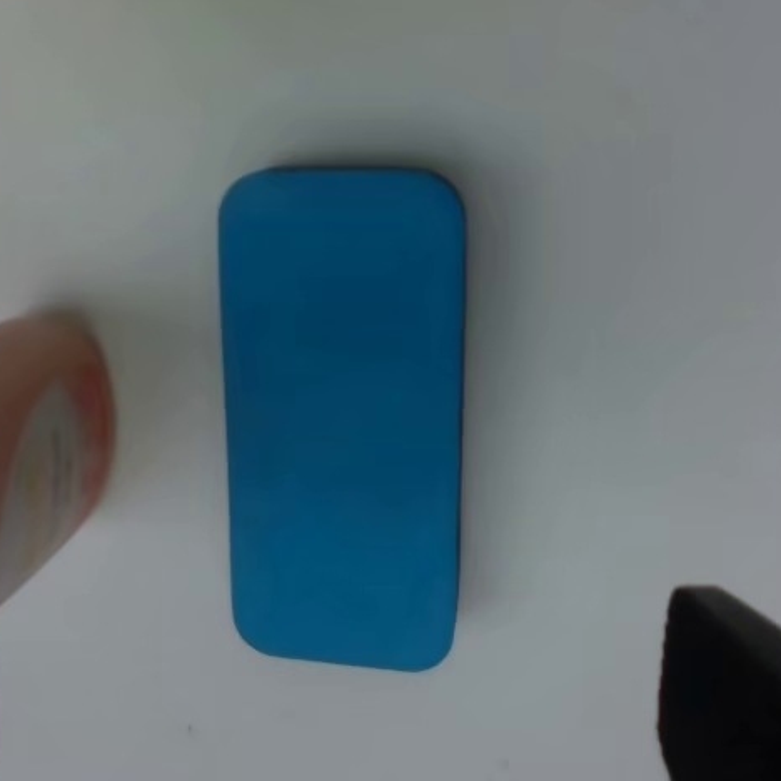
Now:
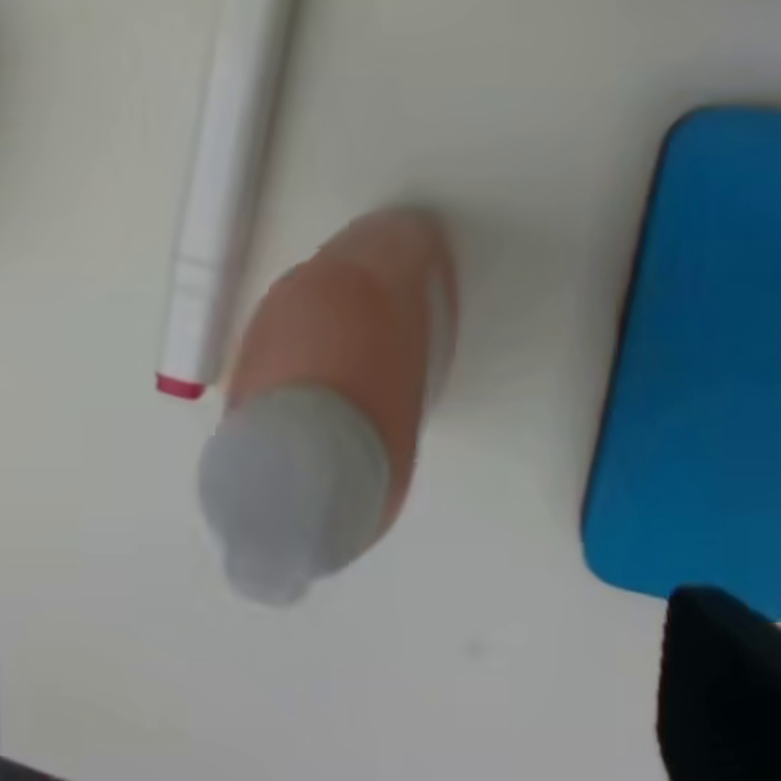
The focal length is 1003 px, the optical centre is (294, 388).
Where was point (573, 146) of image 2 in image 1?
[159, 230]
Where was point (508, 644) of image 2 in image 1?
[210, 723]
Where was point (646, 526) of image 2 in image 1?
[281, 596]
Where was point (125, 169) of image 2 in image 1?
out of view
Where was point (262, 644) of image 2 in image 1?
out of view
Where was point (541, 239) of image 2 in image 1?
[152, 323]
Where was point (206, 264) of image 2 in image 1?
out of view
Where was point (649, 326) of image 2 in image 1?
[238, 402]
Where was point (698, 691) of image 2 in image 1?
on the gripper
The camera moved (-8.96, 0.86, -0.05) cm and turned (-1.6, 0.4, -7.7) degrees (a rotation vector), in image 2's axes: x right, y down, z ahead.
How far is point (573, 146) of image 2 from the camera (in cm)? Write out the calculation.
Same point in image 1: (159, 230)
Lens distortion: small
With the camera's turn undone = (159, 230) rotated by (1.6, -0.4, 7.7) degrees = (176, 184)
Shift in x = 176 - 573 = -397 px
Pixels from centre = 176 - 294 = -118 px
Depth = (focal length × move right - pixels from centre × move ahead) / shift = (1003 × (-8.96) - (-118) × (-0.05)) / (-397) = (-8986.88 - 5.9) / (-397) = -8992.78 / (-397) = 22.7 cm
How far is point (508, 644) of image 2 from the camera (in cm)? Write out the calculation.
Same point in image 1: (210, 723)
Lens distortion: small
With the camera's turn undone = (210, 723) rotated by (1.6, -0.4, 7.7) degrees = (162, 678)
Shift in x = 162 - 508 = -346 px
Pixels from centre = 162 - 294 = -132 px
Depth = (focal length × move right - pixels from centre × move ahead) / shift = (1003 × (-8.96) - (-132) × (-0.05)) / (-346) = (-8986.88 - 6.6) / (-346) = -8993.48 / (-346) = 26.0 cm
